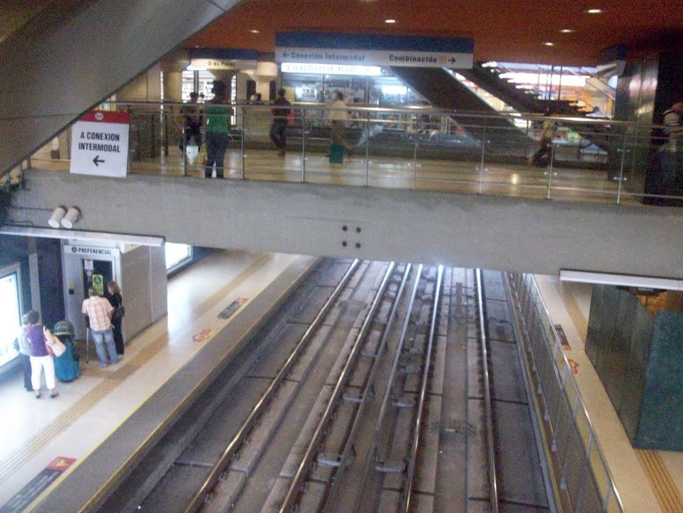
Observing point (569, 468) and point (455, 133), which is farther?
point (455, 133)

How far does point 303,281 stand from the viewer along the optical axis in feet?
56.8

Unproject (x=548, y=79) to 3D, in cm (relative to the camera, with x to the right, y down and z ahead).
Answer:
(701, -599, 2295)

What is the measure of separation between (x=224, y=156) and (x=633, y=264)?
5347 mm

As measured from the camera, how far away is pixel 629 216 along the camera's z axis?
7192mm

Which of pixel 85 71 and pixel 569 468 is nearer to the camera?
pixel 85 71

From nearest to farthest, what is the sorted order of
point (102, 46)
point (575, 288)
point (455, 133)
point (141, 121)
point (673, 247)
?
point (102, 46), point (673, 247), point (141, 121), point (455, 133), point (575, 288)

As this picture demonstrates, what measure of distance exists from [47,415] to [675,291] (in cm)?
877

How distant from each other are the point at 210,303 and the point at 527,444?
7086 mm

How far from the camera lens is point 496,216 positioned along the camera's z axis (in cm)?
754

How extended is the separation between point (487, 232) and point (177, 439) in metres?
4.88

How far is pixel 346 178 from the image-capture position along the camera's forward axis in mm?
8734

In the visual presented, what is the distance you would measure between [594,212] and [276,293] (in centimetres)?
889

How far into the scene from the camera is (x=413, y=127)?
10.4 m

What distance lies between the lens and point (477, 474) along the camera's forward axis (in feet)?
28.9

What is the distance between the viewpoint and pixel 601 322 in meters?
10.4

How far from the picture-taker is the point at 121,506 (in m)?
7.45

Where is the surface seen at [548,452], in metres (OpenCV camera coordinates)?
(2.64, 2.49, 8.61)

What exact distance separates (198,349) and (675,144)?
7.60m

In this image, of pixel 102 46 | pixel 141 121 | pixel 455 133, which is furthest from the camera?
pixel 455 133

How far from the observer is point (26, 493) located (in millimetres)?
6921

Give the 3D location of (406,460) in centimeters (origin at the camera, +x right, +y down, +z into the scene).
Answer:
(85, 270, 894)

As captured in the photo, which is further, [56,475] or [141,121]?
[141,121]
